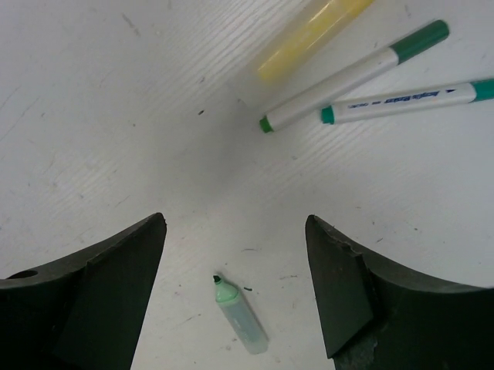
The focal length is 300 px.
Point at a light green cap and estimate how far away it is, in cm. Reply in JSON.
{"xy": [227, 292], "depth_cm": 27.2}
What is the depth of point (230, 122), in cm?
21.5
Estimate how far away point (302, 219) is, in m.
0.24
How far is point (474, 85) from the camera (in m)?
0.19
